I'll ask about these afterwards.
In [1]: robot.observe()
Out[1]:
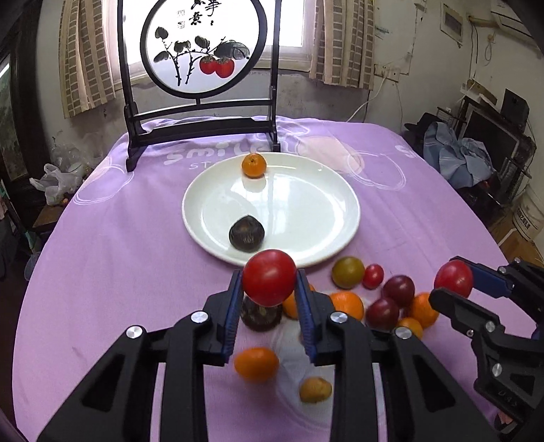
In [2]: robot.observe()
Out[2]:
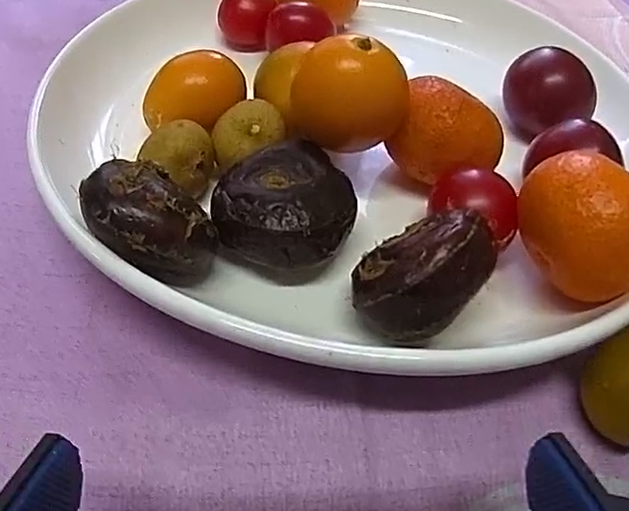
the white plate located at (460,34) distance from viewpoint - 0.285 metres
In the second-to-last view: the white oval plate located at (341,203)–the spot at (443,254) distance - 0.200 metres
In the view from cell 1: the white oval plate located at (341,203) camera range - 0.326 metres
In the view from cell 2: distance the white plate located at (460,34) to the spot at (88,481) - 0.270 metres
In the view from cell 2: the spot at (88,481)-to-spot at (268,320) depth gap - 0.028 metres
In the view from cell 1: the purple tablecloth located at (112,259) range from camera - 0.239 metres
